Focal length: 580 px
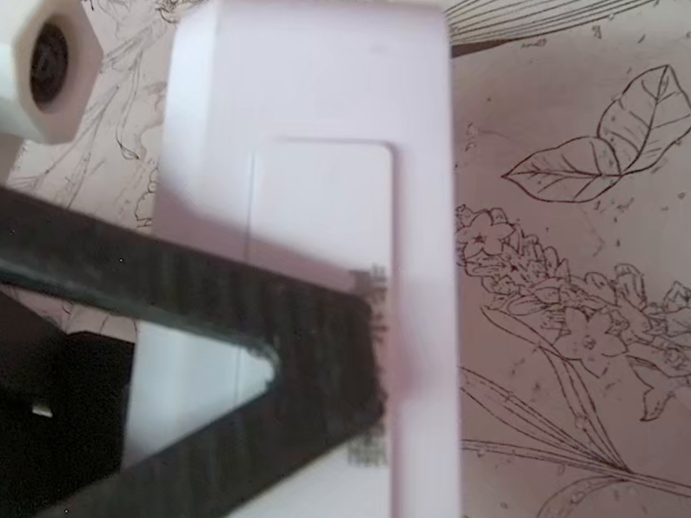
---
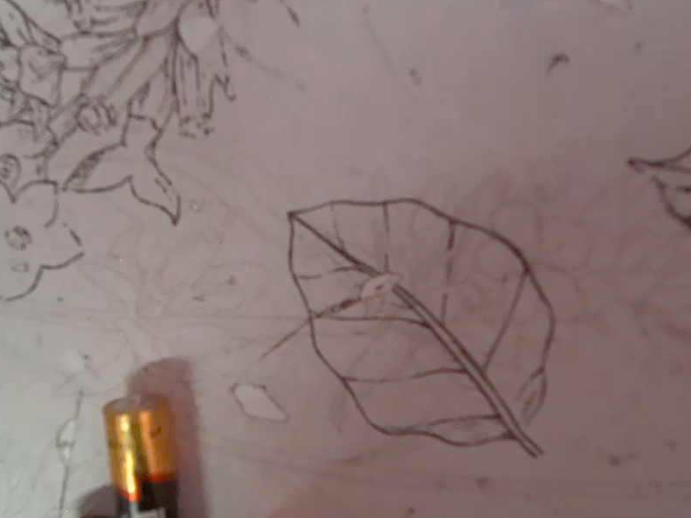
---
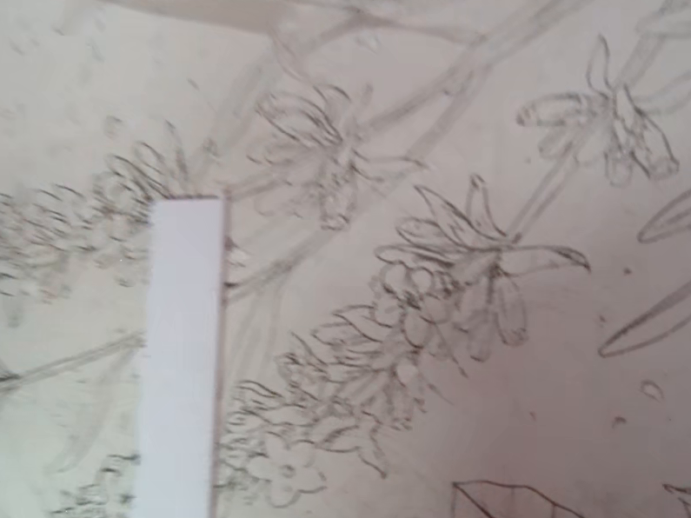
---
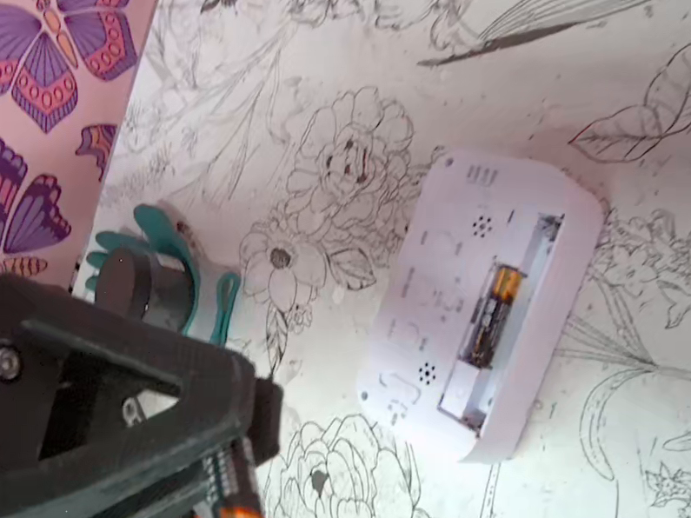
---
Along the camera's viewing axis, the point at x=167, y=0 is 64 centimeters out.
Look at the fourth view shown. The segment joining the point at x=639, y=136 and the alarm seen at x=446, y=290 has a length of 11 centimeters.
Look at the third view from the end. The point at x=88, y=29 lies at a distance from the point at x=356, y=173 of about 5 centimeters.
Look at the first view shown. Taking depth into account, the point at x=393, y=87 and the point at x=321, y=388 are 5 centimeters apart.
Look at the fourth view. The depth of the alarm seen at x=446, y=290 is 29 centimeters.
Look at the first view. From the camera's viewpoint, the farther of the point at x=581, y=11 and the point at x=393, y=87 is the point at x=581, y=11.
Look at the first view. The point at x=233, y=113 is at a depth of 9 centimeters.
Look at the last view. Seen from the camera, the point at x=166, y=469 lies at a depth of 12 centimeters.
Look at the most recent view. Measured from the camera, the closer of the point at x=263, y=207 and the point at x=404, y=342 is the point at x=404, y=342.
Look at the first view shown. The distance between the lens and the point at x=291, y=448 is 7 centimeters.
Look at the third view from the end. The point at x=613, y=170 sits 9 centimeters from the camera.
